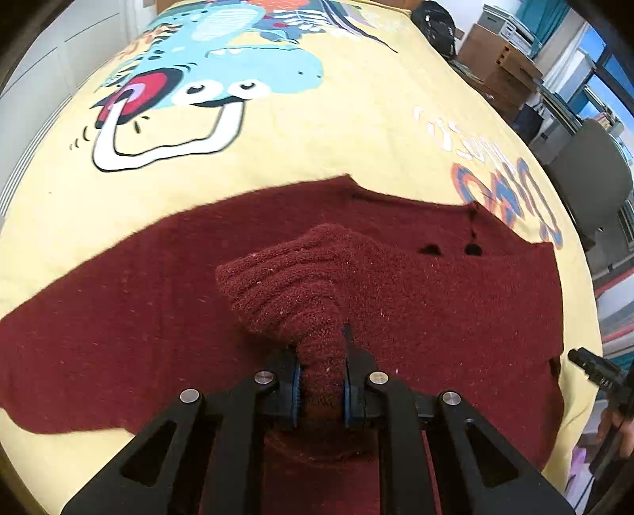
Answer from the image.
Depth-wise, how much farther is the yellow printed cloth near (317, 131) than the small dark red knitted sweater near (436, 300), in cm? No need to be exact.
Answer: Estimated 10 cm.
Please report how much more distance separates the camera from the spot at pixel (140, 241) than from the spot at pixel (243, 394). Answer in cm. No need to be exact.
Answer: My estimate is 11 cm.
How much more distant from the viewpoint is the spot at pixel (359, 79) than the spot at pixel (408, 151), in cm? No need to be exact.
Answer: Looks like 8 cm.
